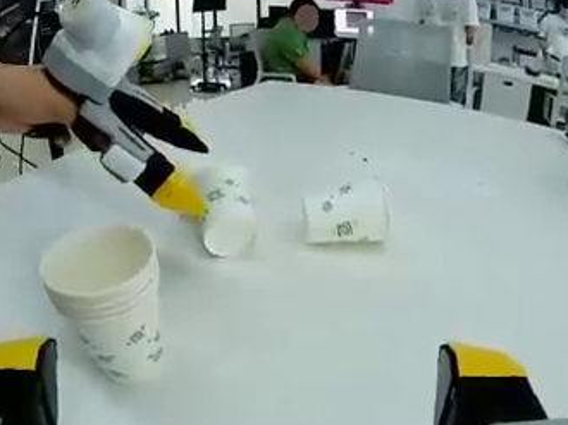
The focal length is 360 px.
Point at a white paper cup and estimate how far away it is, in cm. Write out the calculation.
Pixel: (351, 212)
Edges: (305, 213), (388, 211)
Size in pixels = √((388 − 305)² + (213 − 211)²) = 83 px
Physical size ≈ 8.3 cm
Depth = focal length × physical size / size in pixels = 360 × 8.3 / 83 = 36.0 cm
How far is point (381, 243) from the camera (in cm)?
37.0
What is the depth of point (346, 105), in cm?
94.5
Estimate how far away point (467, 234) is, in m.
0.371
